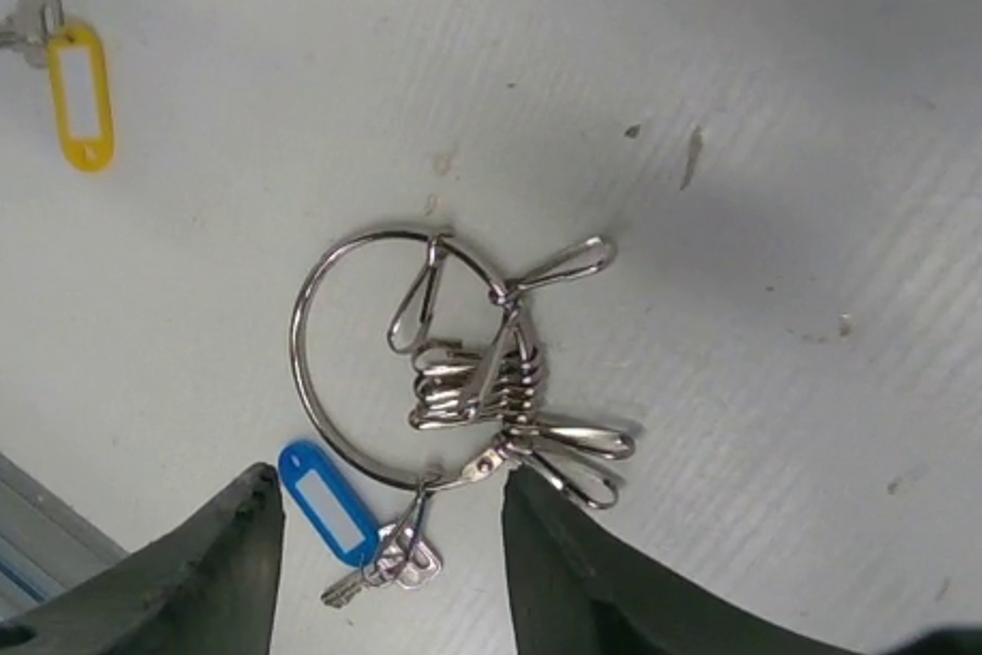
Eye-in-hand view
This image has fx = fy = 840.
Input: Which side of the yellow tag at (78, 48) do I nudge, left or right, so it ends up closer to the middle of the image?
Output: Left
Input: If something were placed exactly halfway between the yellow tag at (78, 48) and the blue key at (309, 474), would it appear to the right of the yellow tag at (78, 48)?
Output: Yes
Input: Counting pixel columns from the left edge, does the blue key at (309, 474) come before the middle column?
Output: Yes
